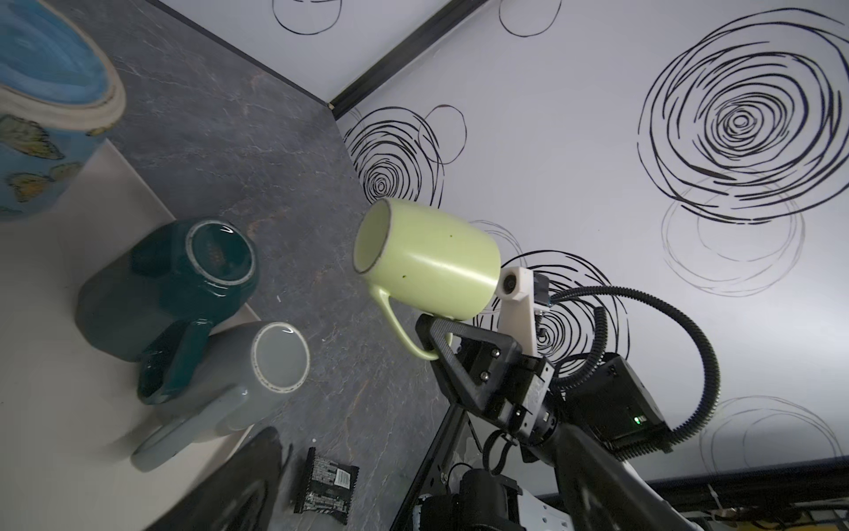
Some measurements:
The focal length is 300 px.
Prompt: From the camera, which is not to the right of the other, the teal mug located at (154, 301) or the green mug located at (426, 260)?
(A) the green mug
(B) the teal mug
Response: (B) the teal mug

Prompt: Trimming a strip off just one side edge, which side, left or right, would you crop to cut out the green mug located at (426, 260) but keep the glossy grey ceramic mug located at (254, 366)?
(A) right
(B) left
Response: (A) right

Prompt: Suppose the teal mug located at (154, 301) moved straight down the image without any sideways drift. Would it end up in the left half of the frame?
(A) yes
(B) no
Response: (A) yes

Prompt: To crop the glossy grey ceramic mug located at (254, 366) out of the photo while keeping the green mug located at (426, 260), which edge should you trim from: bottom or top?
(A) bottom
(B) top
Response: (A) bottom

